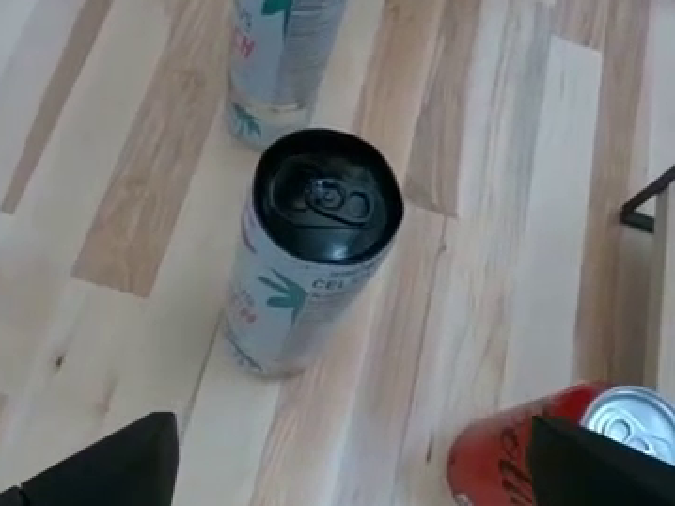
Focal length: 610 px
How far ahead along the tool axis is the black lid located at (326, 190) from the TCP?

12.4 cm from the fingertips.

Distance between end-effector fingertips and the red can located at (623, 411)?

Approximately 18.0 cm.

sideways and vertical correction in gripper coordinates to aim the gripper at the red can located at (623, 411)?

The in-plane displacement from the gripper axis to the red can located at (623, 411) amounts to 11.9 cm to the right and 5.8 cm down.

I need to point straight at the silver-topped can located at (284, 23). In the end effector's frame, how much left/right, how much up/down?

The gripper should go 1.8 cm to the left and 9.4 cm up.

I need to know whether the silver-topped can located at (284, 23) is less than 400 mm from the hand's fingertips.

Yes.

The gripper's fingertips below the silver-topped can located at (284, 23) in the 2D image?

Yes.

